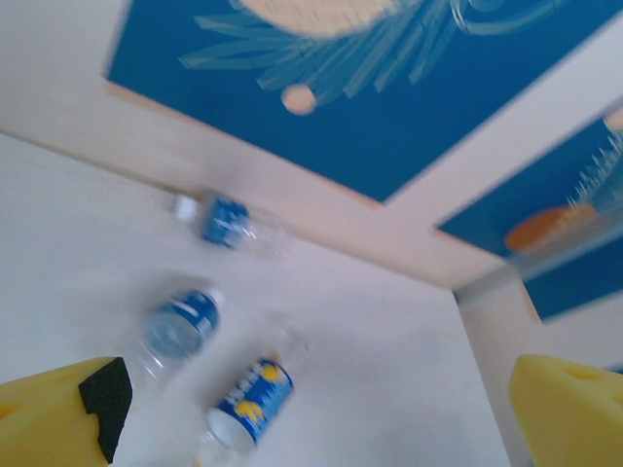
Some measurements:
The width of the blue label at (254, 403) is 5 cm.
The actual length of the blue label at (254, 403) is close to 7 cm.
The blue label at (254, 403) has a depth from the camera of 38 cm.
